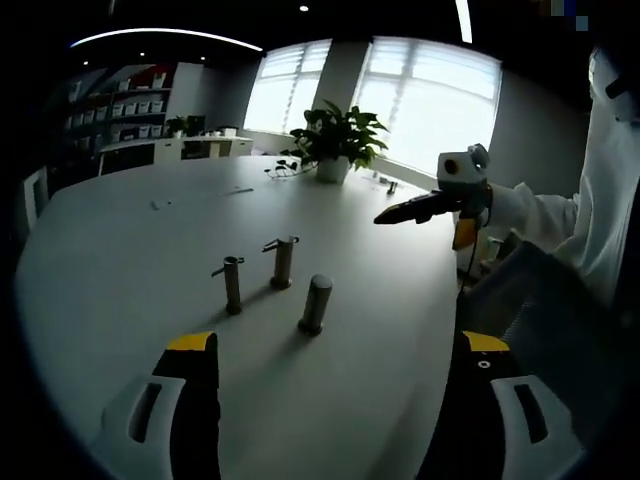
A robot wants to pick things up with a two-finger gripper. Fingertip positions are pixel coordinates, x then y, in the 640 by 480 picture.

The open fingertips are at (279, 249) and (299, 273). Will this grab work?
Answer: Yes

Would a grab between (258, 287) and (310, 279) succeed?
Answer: No

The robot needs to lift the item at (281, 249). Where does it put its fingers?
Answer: [[242, 267], [305, 258]]

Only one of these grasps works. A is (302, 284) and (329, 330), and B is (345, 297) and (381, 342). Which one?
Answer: A

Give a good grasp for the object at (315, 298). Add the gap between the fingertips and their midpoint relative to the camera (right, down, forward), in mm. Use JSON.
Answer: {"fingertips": [[294, 299], [336, 310]], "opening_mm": 41, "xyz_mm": [-17, 58, 195]}

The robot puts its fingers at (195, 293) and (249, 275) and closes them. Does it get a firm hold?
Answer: Yes

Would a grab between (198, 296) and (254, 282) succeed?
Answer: Yes

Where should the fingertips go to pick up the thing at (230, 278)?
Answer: [[205, 291], [245, 282]]

